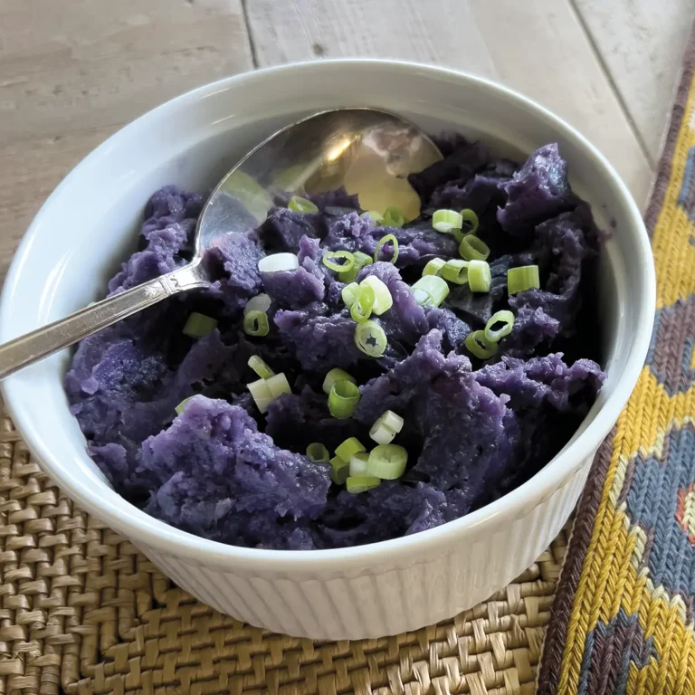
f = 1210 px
The real-world length of the purple mashed potato comes to approximately 145 millimeters.
